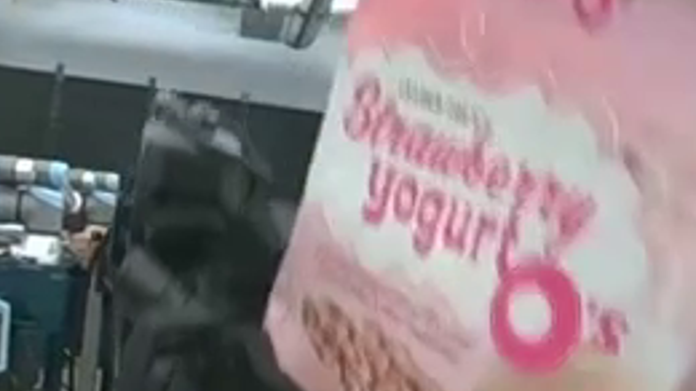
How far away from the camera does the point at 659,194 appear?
0.284 m

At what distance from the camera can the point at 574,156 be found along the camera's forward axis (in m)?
0.304

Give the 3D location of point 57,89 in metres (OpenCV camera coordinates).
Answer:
(-1.631, -0.591, 4.794)

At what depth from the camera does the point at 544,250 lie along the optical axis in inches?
12.44

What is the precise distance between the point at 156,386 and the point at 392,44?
0.704 ft

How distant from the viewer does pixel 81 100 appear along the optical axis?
4821 mm

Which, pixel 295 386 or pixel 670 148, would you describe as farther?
pixel 295 386

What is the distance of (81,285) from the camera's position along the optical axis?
2.656 m

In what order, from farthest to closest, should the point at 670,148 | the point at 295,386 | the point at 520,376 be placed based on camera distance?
the point at 295,386 → the point at 520,376 → the point at 670,148

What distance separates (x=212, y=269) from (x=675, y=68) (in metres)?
0.291

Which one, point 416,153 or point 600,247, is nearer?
point 600,247

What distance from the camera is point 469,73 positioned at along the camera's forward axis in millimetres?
332

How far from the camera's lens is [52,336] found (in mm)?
2595

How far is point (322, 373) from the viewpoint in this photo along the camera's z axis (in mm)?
413

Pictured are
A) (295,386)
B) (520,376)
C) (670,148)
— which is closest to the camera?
(670,148)

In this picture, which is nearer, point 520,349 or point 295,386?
point 520,349

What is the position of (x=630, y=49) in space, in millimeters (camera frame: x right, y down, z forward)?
(86, -44, 287)

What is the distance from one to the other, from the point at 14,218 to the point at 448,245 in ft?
8.351

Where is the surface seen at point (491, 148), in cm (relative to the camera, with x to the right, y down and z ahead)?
(5.1, -1.6, 32.8)

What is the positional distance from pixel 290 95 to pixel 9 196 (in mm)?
2782

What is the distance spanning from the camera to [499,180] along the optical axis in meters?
0.327

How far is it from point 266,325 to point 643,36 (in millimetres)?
236

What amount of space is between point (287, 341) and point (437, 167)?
13.5 cm
